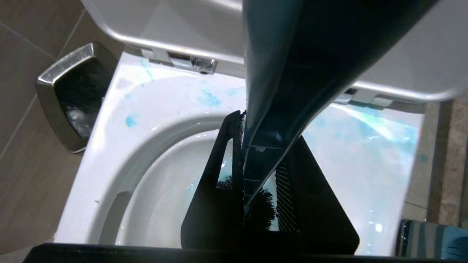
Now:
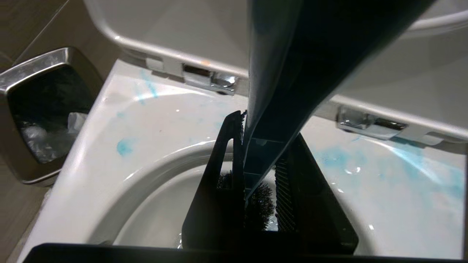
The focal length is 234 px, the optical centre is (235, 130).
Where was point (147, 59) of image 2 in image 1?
[142, 50]
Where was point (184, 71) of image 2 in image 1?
[171, 57]
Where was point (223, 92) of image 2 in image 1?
[205, 72]
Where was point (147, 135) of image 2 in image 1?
[147, 110]
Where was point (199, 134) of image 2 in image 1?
[186, 107]
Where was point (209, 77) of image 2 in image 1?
[190, 60]
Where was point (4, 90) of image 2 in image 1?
[51, 82]
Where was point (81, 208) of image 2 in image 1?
[104, 165]
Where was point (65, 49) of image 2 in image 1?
[90, 44]
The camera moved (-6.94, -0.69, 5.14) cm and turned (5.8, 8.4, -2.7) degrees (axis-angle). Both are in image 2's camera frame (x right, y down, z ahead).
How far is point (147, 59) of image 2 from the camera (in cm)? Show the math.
In image 1: (142, 50)
Lens distortion: small
Corrected for the turn = (142, 50) rotated by (-5.8, -8.4, 2.7) degrees = (107, 66)
Parallax in x = 107 - 147 = -40 px
Pixels from centre = 107 - 235 = -128 px
Depth = (focal length * move right - pixels from centre * move ahead) / parallax = (234 * (-6.94) - (-128) * 5.14) / (-40) = (-1623.96 - (-657.92)) / (-40) = -966.04 / (-40) = 24.2 cm
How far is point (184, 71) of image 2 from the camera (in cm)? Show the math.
In image 1: (171, 57)
Lens distortion: small
Corrected for the turn = (171, 57) rotated by (-5.8, -8.4, 2.7) degrees = (138, 75)
Parallax in x = 138 - 184 = -46 px
Pixels from centre = 138 - 235 = -97 px
Depth = (focal length * move right - pixels from centre * move ahead) / parallax = (234 * (-6.94) - (-97) * 5.14) / (-46) = (-1623.96 - (-498.58)) / (-46) = -1125.38 / (-46) = 24.5 cm
